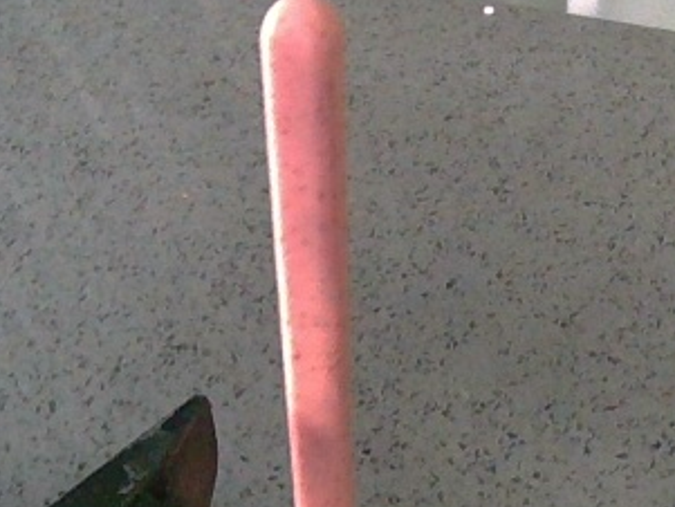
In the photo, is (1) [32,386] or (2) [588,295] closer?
(2) [588,295]

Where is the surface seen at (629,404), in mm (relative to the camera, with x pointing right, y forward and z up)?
(92, 273, -48)

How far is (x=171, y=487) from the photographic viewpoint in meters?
0.091

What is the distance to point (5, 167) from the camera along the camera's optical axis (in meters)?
0.389

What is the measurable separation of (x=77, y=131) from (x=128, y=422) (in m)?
0.142

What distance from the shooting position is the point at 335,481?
0.108 metres

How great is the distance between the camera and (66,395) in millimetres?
319

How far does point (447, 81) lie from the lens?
368 millimetres

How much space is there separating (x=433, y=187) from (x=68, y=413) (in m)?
0.148

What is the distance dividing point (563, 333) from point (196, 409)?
0.213 meters

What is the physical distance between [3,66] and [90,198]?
100 mm

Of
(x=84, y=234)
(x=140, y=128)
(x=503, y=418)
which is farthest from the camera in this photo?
(x=140, y=128)

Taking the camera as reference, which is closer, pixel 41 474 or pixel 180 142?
pixel 41 474

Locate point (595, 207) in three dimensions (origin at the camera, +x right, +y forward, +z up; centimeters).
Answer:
(9.4, 31.8, 1.7)

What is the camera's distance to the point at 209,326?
12.69 inches

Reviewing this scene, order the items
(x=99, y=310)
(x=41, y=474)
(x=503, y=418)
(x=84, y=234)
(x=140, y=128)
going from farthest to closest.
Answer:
1. (x=140, y=128)
2. (x=84, y=234)
3. (x=99, y=310)
4. (x=41, y=474)
5. (x=503, y=418)

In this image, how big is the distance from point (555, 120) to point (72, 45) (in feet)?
0.731

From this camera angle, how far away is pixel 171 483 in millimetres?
91

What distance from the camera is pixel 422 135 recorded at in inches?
13.93

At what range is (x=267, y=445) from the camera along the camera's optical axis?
0.292 metres

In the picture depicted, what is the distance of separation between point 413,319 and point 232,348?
6.3cm

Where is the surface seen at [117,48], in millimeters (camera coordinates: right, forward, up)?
(-97, 419, 92)

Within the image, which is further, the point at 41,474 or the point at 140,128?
the point at 140,128
